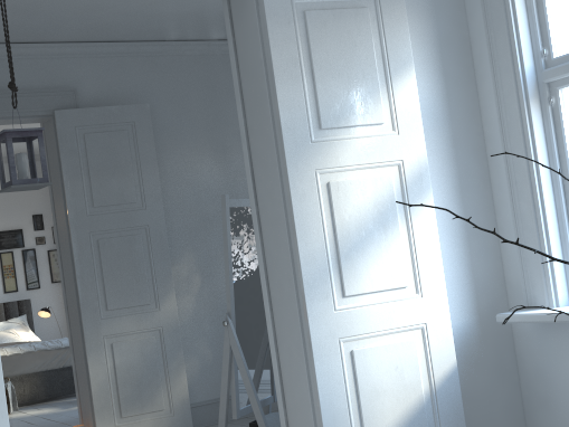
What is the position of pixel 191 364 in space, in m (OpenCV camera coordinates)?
(-0.67, 1.10, 7.17)

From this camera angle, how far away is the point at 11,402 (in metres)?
9.44

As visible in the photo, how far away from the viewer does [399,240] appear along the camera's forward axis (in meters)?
4.30

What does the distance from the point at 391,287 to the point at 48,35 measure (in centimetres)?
345

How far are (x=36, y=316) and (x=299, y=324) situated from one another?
8678 millimetres

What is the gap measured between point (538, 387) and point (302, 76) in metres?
1.82

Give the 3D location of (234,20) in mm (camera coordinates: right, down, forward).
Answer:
(-224, -858, 4424)

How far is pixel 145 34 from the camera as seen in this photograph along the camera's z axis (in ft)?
22.8

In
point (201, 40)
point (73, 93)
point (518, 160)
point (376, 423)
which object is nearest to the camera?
point (376, 423)

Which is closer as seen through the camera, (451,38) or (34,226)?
(451,38)

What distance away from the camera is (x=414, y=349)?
428cm

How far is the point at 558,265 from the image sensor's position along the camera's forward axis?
14.5 feet

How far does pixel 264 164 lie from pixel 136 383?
302cm

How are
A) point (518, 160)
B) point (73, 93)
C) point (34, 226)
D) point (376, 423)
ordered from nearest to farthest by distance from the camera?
point (376, 423) → point (518, 160) → point (73, 93) → point (34, 226)

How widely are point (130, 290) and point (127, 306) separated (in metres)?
0.12

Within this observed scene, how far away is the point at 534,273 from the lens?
448 centimetres

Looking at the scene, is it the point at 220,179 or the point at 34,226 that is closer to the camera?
the point at 220,179

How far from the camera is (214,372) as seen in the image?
7.25 meters

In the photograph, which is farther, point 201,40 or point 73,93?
point 201,40

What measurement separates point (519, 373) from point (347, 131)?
1475mm

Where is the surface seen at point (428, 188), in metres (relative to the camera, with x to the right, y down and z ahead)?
(0.64, -0.11, 4.37)

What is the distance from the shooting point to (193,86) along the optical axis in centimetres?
741

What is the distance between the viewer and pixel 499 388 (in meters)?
4.66
